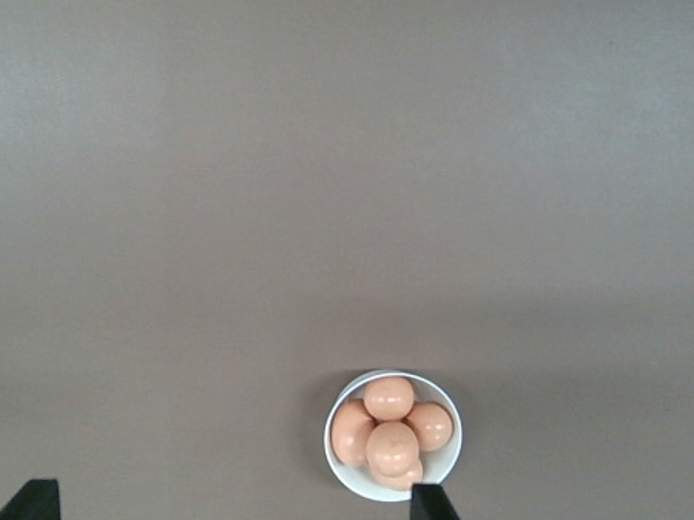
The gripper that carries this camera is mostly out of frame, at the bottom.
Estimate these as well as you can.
After going 6 inches forward, am I still short of the bowl at column 394, row 437?
Options: No | Yes
-> Yes
Relative to the hand, does the bowl at column 394, row 437 fall on the left or right?
Options: right | left
-> right
